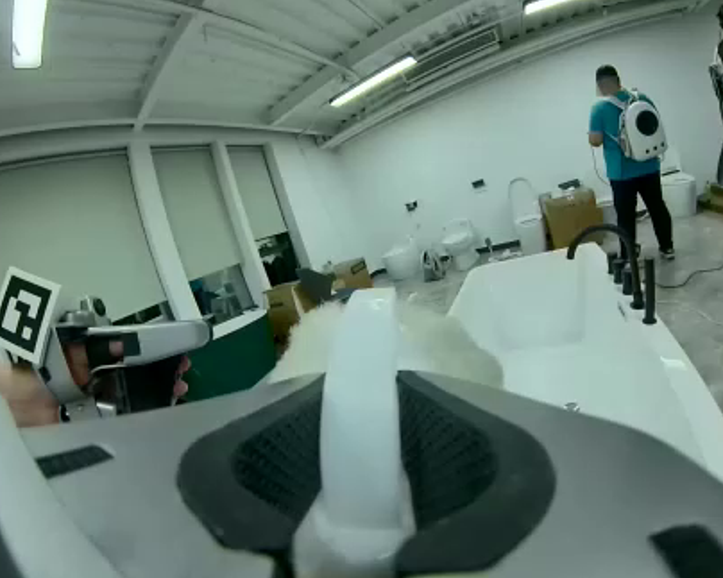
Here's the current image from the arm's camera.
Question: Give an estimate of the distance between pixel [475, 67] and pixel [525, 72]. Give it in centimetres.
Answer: Measured point to point, pixel [475, 67] and pixel [525, 72] are 77.0 cm apart.

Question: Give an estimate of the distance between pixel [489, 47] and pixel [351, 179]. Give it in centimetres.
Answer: Measured point to point, pixel [489, 47] and pixel [351, 179] are 292.1 cm apart.

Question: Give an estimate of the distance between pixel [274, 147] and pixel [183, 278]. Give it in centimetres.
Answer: Measured point to point, pixel [274, 147] and pixel [183, 278] are 215.0 cm apart.

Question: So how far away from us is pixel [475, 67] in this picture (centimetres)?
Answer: In this image, the depth of pixel [475, 67] is roughly 248.5 cm.

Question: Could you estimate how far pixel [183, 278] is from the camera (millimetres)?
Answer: Along the camera's viewing axis, pixel [183, 278] is 2343 mm out.

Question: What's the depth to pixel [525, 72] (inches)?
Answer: The camera is separated from pixel [525, 72] by 98.3 in.

